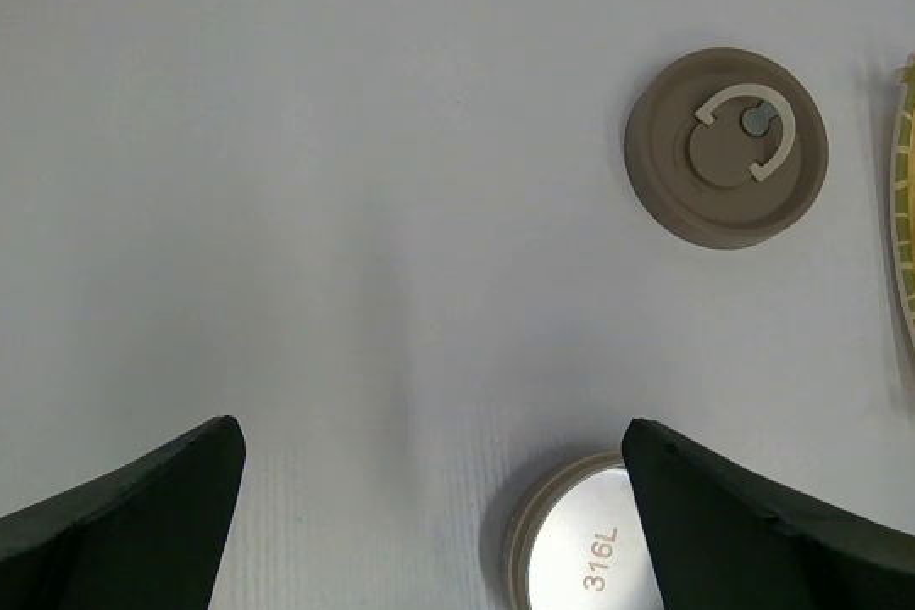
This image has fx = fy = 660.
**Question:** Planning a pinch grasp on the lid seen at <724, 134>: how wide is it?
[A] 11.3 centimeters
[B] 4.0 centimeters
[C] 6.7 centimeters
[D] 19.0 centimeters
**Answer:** [A]

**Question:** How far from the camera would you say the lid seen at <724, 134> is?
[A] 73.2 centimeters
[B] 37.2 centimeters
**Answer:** [B]

